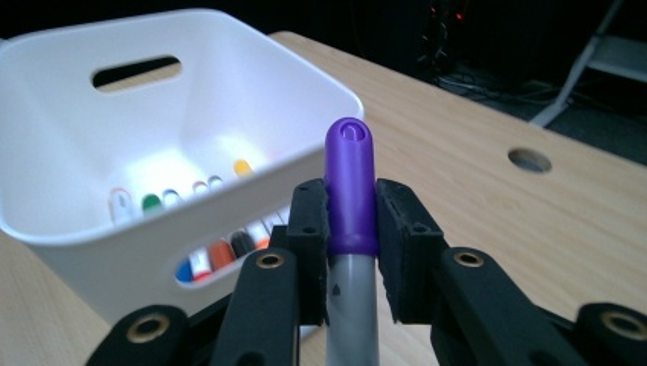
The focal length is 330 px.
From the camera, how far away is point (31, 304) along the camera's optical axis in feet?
0.838

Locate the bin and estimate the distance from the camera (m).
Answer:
(151, 107), 0.347 m

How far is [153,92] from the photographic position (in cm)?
34.1

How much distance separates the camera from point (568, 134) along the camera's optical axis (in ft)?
5.232

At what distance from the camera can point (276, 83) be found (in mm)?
285

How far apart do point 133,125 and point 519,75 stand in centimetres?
184.1

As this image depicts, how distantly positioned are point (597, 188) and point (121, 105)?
512 mm

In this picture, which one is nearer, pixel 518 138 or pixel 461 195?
pixel 461 195

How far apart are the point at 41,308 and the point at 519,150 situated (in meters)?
0.509

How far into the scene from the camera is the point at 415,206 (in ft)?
0.266

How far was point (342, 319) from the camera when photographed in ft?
0.266

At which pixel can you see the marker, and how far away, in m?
(351, 189), 0.093 m

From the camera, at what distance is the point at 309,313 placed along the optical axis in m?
0.074

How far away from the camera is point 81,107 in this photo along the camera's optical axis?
1.009ft

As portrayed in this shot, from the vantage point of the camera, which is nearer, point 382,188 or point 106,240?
point 382,188

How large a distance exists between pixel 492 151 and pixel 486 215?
0.377 ft

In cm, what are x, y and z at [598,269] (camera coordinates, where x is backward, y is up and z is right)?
(-28.7, -7.5, 24.0)

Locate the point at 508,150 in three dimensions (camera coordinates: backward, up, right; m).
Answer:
(-0.412, 0.041, 0.232)

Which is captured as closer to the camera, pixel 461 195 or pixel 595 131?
pixel 461 195
